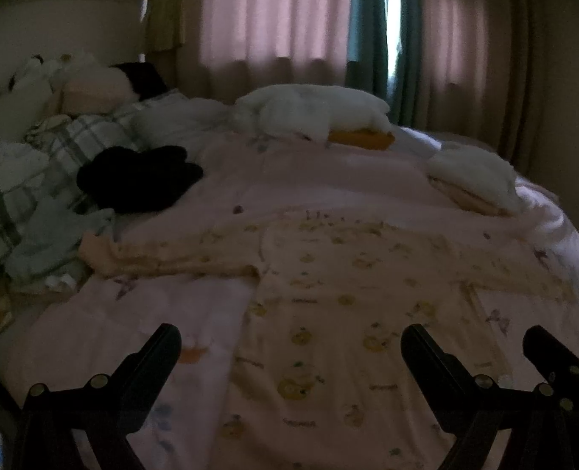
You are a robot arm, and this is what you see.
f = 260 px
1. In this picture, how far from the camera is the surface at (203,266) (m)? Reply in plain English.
From the lens, the surface at (203,266) is about 0.406 m away.
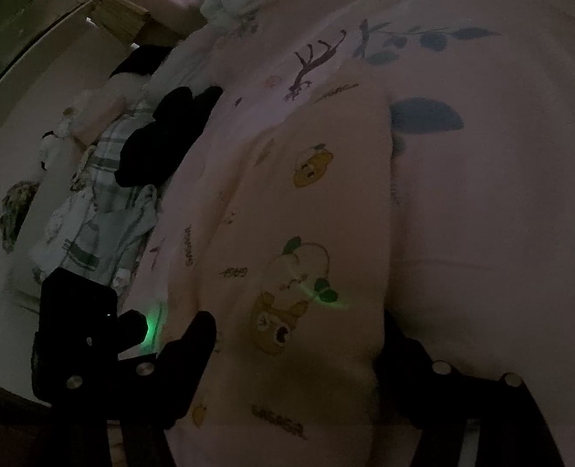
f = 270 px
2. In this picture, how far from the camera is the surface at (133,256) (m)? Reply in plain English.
From the lens, the surface at (133,256) is about 0.479 m away.
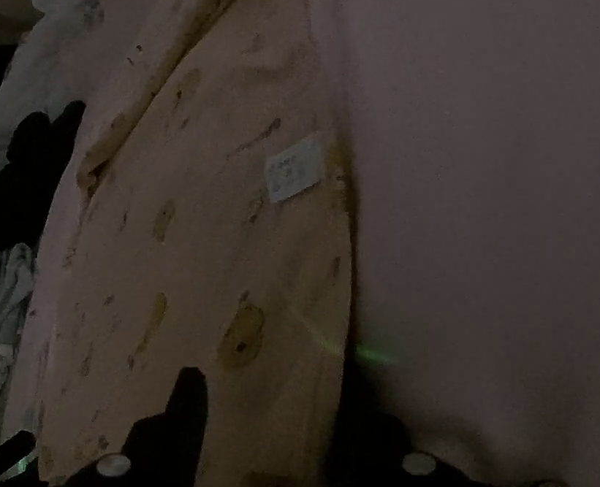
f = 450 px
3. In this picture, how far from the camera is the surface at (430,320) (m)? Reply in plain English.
From the lens, the surface at (430,320) is about 0.101 m away.
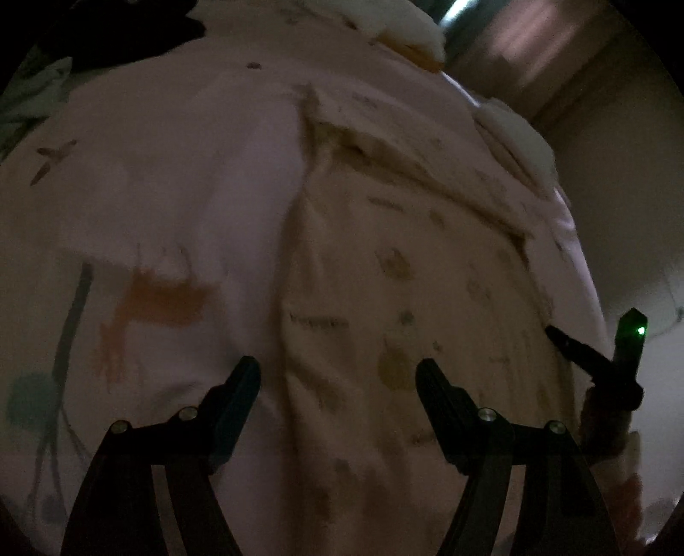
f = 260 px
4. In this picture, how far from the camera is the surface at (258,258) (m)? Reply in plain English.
From the lens, the surface at (258,258) is about 0.154 m away.
